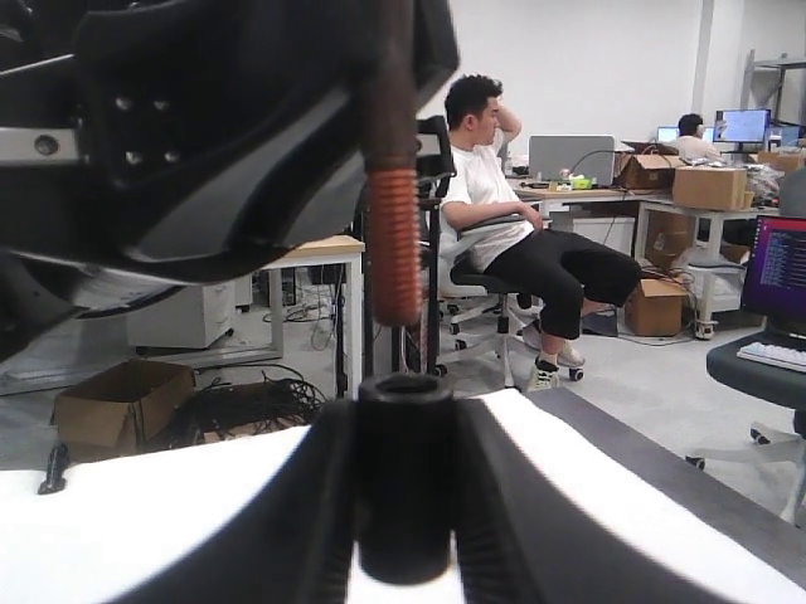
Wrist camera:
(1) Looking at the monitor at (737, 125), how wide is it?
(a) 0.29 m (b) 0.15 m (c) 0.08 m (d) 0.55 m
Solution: (a) 0.29 m
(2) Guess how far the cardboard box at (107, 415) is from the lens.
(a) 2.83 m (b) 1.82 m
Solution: (b) 1.82 m
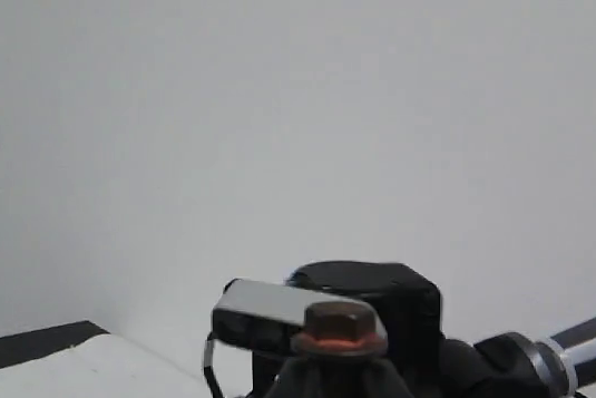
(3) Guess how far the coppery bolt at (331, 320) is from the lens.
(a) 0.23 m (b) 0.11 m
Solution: (b) 0.11 m
